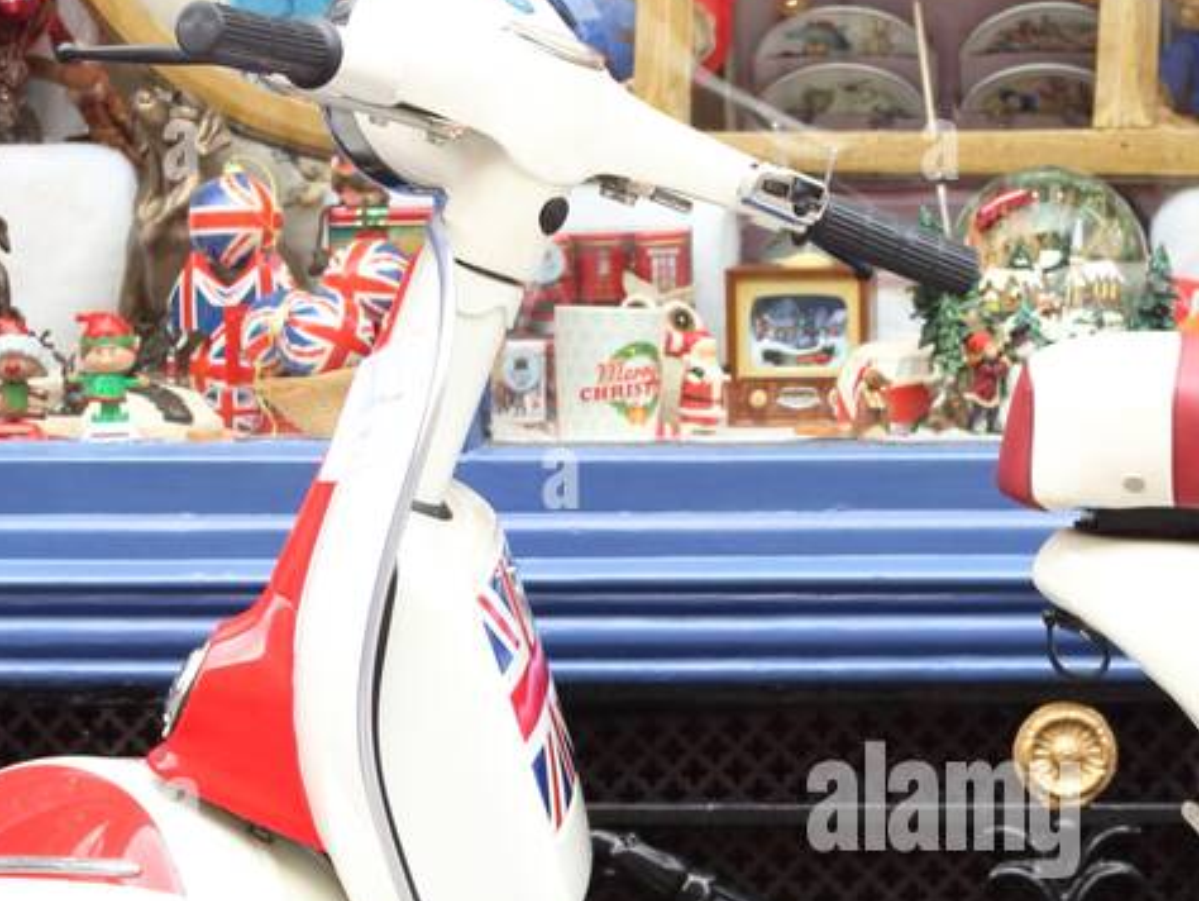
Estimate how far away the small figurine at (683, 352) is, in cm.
597.7
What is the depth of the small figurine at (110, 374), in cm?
602.0
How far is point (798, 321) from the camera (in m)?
6.008
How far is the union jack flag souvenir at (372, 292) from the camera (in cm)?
603.9
